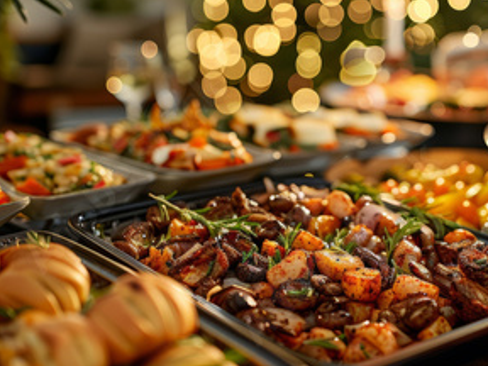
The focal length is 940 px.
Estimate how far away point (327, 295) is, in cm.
65.1
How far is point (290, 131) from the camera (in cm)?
110.2
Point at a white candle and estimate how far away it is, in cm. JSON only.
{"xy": [393, 17], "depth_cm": 158.1}
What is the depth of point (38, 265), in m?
0.549
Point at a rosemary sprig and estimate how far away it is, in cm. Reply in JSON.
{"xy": [207, 222], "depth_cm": 72.1}
